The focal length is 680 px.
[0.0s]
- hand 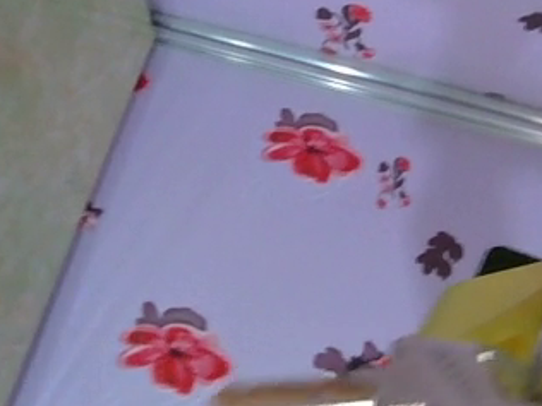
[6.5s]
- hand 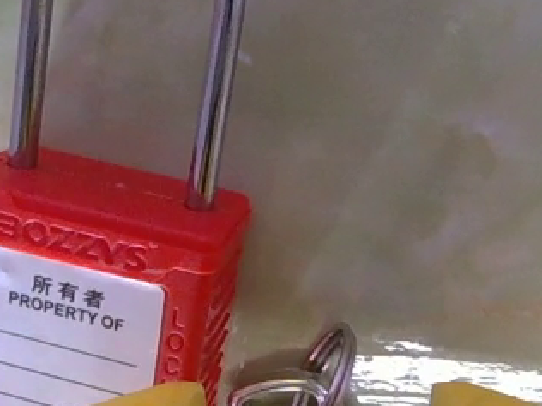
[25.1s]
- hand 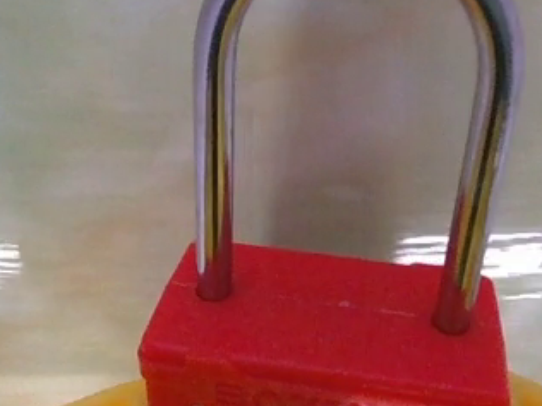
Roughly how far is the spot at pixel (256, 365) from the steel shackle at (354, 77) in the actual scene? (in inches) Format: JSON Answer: {"result_in": 1.5}
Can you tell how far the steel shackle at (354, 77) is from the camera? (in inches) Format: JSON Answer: {"result_in": 3.4}
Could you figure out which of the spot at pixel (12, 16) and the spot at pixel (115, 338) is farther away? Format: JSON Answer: {"result": "spot at pixel (115, 338)"}
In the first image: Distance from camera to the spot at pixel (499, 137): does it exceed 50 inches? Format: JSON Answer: {"result": false}
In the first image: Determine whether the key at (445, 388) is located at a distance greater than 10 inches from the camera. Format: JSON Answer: {"result": false}
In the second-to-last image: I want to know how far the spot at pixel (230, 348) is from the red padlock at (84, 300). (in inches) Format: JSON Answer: {"result_in": 1.2}
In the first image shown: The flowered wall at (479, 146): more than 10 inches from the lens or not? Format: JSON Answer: {"result": true}
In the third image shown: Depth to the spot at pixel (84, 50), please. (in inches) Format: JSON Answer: {"result_in": 3.2}
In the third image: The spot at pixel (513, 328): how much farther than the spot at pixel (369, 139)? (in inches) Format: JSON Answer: {"result_in": 0.8}
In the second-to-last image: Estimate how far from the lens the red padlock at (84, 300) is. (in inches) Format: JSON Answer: {"result_in": 3.6}
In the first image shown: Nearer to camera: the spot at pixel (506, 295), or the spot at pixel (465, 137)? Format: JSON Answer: {"result": "spot at pixel (506, 295)"}
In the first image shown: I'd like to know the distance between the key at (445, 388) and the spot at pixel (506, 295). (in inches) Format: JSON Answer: {"result_in": 0.9}
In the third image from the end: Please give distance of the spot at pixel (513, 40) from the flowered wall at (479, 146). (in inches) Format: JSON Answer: {"result_in": 6.2}
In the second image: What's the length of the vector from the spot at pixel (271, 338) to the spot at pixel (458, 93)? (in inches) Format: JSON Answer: {"result_in": 1.9}
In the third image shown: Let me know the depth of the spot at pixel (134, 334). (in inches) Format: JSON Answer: {"result_in": 4.0}
